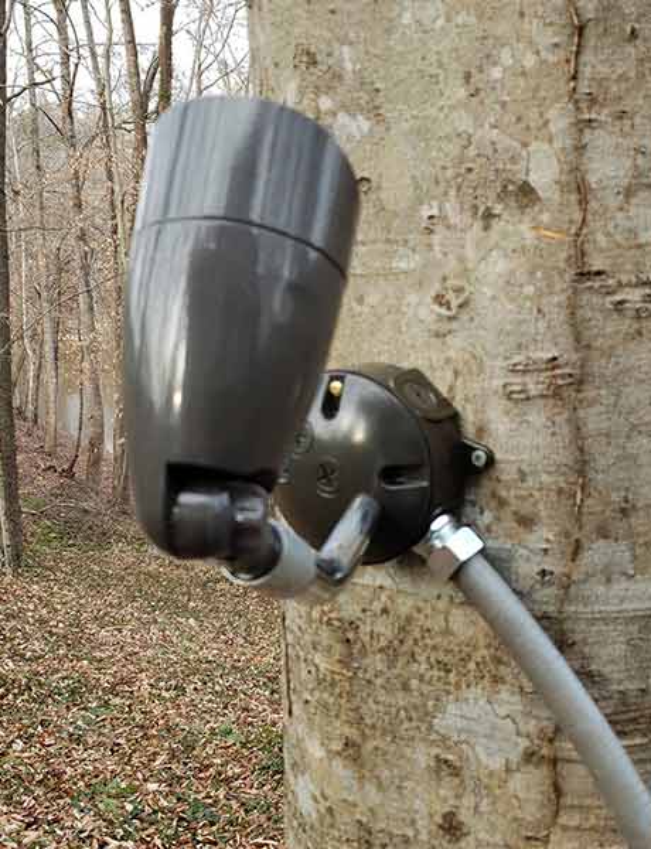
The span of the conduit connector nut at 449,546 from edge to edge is 29 millimeters.
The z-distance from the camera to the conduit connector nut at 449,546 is 698 millimeters.
